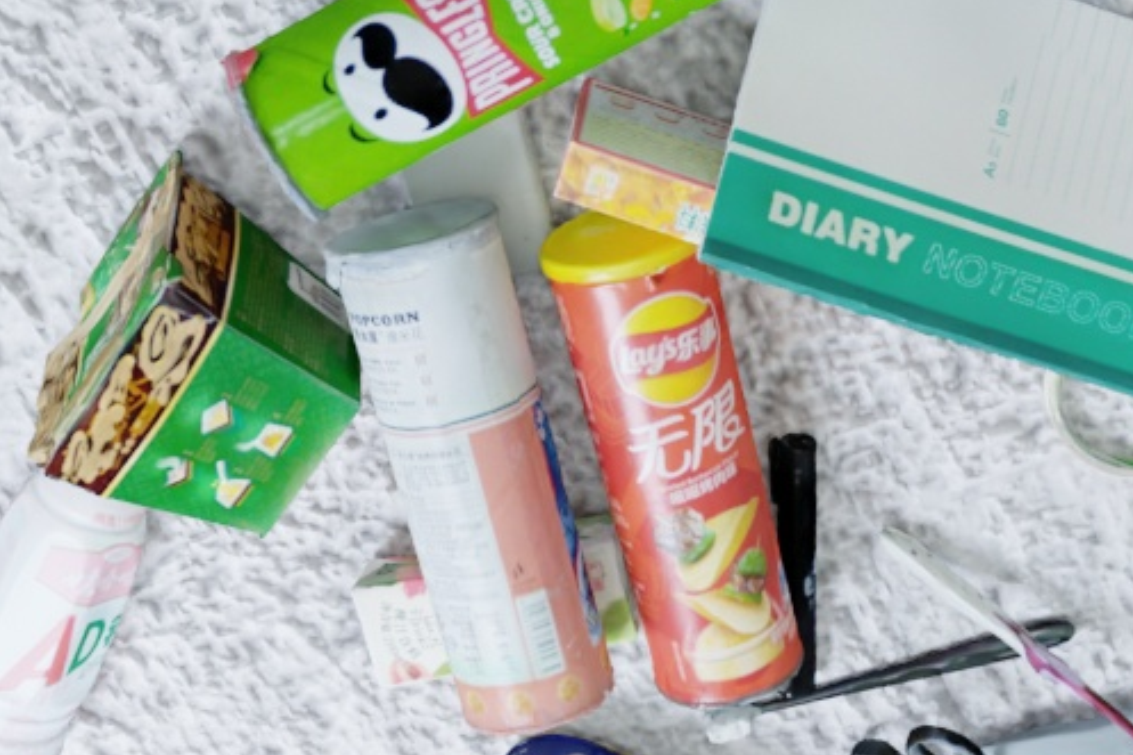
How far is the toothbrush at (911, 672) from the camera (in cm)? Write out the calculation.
Edge pixels: (706, 730), (1073, 625)
Actual size parallel to the image plane ≈ 17.9 cm
Size in the image = √((1073 - 706)² + (730 - 625)²) = 382 px
Focal length ≈ 2090 px
Depth = focal length · actual size / size in the image = 2090 · 17.9 / 382 = 97.9 cm
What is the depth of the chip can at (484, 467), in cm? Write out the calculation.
Edge pixels: (403, 212), (559, 725)
Actual size parallel to the image plane ≈ 22.1 cm
Size in the image = √((559 - 403)² + (725 - 212)²) = 536 px
Depth = focal length · actual size / size in the image = 2090 · 22.1 / 536 = 86.2 cm
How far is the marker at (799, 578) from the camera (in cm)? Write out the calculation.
Edge pixels: (793, 432), (793, 694)
Actual size parallel to the image plane ≈ 11.9 cm
Size in the image = 694 - 432 = 262 px
Depth = focal length · actual size / size in the image = 2090 · 11.9 / 262 = 94.9 cm
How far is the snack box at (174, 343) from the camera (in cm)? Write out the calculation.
Edge pixels: (272, 235), (98, 496)
Actual size parallel to the image plane ≈ 13.0 cm
Size in the image = √((272 - 98)² + (496 - 235)²) = 314 px
Depth = focal length · actual size / size in the image = 2090 · 13.0 / 314 = 86.5 cm
